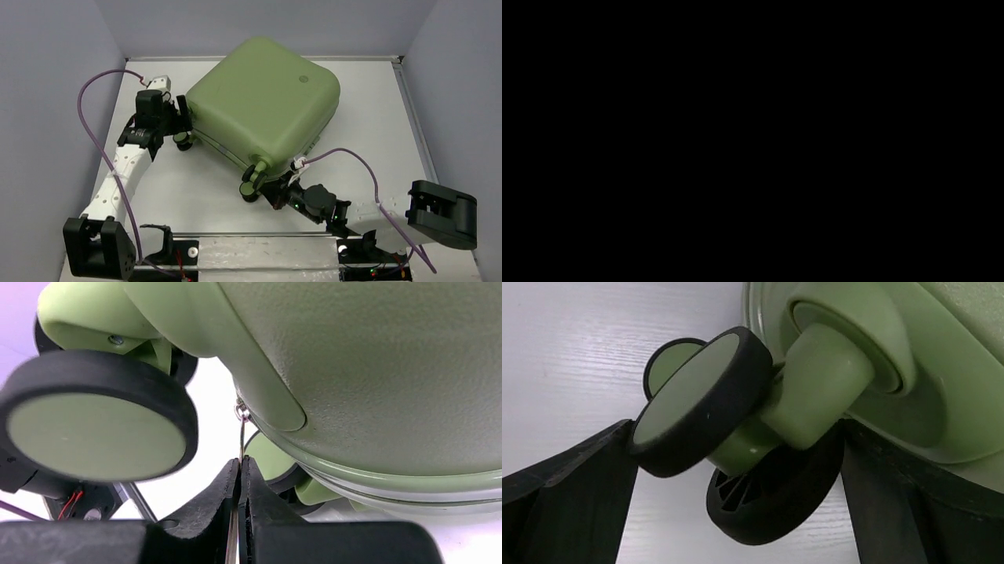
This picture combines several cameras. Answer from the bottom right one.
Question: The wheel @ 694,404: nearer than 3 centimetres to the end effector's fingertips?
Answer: No

